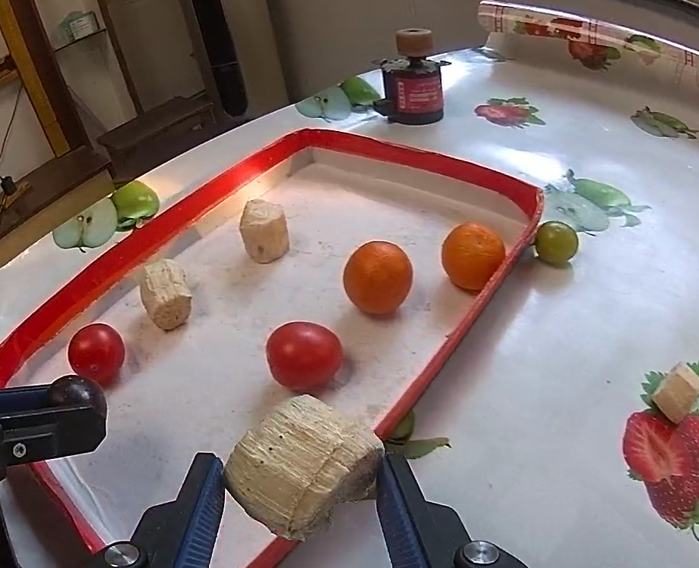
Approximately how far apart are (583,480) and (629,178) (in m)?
0.279

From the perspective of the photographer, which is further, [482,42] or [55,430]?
[482,42]

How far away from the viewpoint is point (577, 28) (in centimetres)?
46.1

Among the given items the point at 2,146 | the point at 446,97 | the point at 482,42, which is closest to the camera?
the point at 446,97

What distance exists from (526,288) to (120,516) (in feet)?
0.782

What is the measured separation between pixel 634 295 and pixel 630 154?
0.205 metres

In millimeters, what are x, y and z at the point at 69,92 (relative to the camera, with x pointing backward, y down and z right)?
(-1604, -861, -1145)

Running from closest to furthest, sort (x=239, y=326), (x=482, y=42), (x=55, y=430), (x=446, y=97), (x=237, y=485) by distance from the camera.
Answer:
(x=237, y=485) < (x=55, y=430) < (x=239, y=326) < (x=446, y=97) < (x=482, y=42)

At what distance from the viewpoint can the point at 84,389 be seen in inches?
6.40

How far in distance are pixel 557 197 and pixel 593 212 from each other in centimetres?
3.0

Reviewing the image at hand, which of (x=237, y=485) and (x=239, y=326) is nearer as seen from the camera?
(x=237, y=485)

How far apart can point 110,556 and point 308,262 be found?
0.225m

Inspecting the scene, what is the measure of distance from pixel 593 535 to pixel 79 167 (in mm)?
1950

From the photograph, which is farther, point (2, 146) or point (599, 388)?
point (2, 146)

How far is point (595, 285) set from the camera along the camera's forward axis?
24.9 centimetres

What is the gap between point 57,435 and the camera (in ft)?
0.452

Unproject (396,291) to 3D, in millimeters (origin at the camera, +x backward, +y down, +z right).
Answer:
(-227, 3, 23)

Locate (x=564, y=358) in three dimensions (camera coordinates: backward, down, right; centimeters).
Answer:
(-21.3, 3.4, 10.8)

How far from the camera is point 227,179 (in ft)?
1.073

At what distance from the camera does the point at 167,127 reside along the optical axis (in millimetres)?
1400

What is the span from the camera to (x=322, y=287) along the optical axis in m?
0.264

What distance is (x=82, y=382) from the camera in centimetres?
16.4

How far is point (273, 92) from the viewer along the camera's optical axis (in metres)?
1.997
